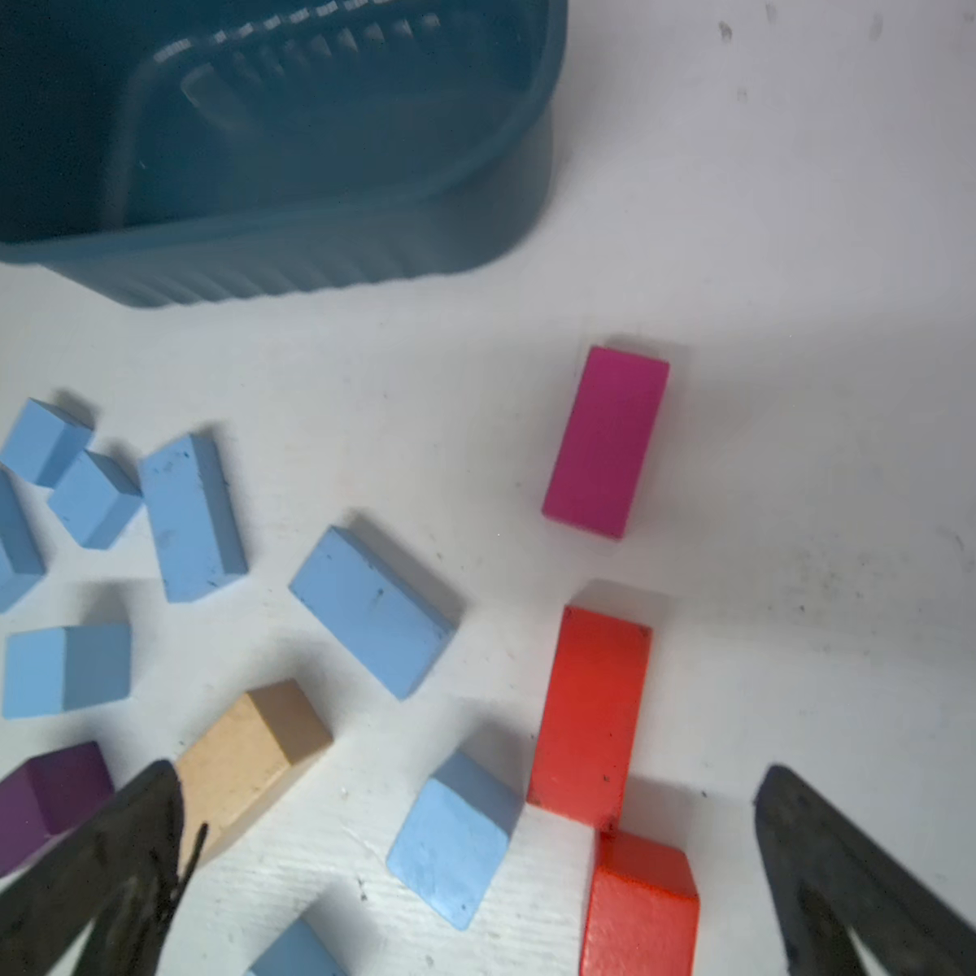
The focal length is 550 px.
Swiping on a touchscreen showing this image from the dark purple cube seen at (57, 787) straight over to the magenta bar, would the swipe go left or right?
Answer: right
Stitching this image onto the left end of a panorama, would the dark purple cube seen at (57, 787) sit nearer the stitch line than the far edge?
Answer: no
Reading the picture upward from its lower edge, which comes last, the magenta bar or the dark purple cube seen at (57, 787)?
Answer: the magenta bar
If a loop walks image rows from top to bottom, which of the dark purple cube seen at (57, 787) or the magenta bar does it hit first?
Answer: the magenta bar
